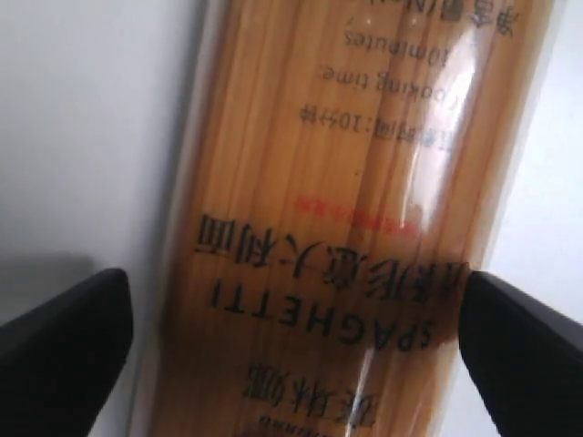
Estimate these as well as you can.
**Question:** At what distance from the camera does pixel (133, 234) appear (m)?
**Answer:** Maybe 0.132 metres.

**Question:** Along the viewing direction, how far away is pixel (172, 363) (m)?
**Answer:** Approximately 0.118 metres.

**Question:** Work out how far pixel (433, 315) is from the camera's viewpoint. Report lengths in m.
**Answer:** It's 0.118 metres away.

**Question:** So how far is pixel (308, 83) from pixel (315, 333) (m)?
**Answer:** ~0.063 metres

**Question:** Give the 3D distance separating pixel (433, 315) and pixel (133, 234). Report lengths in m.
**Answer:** About 0.087 metres apart.

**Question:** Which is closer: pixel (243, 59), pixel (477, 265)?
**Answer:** That would be pixel (243, 59).

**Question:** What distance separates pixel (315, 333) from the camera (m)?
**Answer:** Approximately 0.117 metres.

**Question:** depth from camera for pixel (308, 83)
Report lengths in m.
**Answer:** Close to 0.107 metres.

